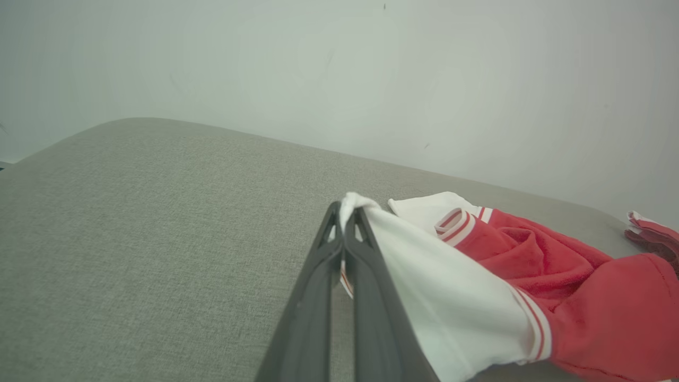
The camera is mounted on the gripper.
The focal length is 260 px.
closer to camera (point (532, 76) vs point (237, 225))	point (237, 225)
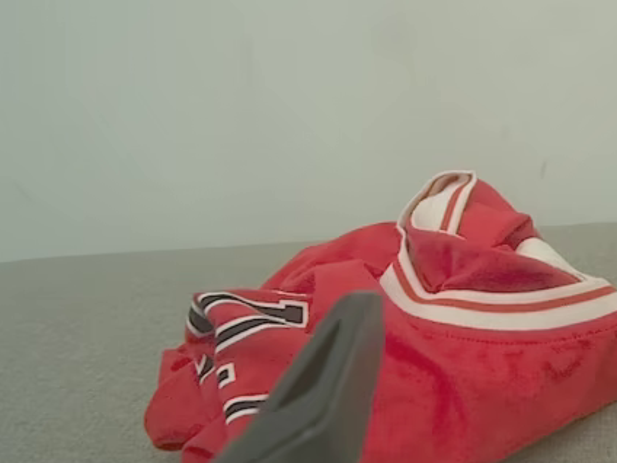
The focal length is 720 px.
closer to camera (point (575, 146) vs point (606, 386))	point (606, 386)
